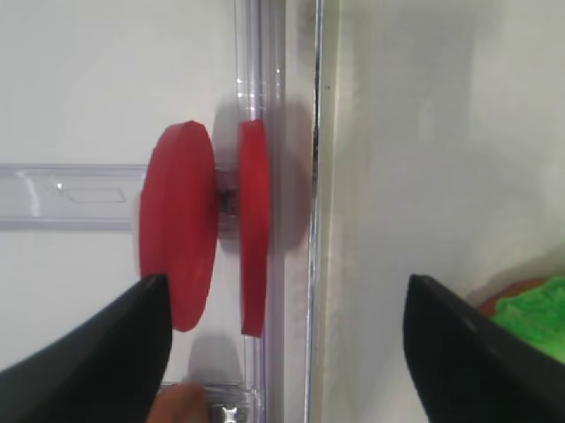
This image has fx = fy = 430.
[INFO] distance from camera to the spot at (x=382, y=370): 24.0 centimetres
[INFO] distance from camera to the spot at (x=124, y=352): 9.1 centimetres
[INFO] distance from camera to the spot at (x=521, y=131): 20.0 centimetres
[INFO] distance from camera to the spot at (x=369, y=336): 23.5 centimetres
[INFO] distance from camera to the spot at (x=63, y=39): 20.0 centimetres
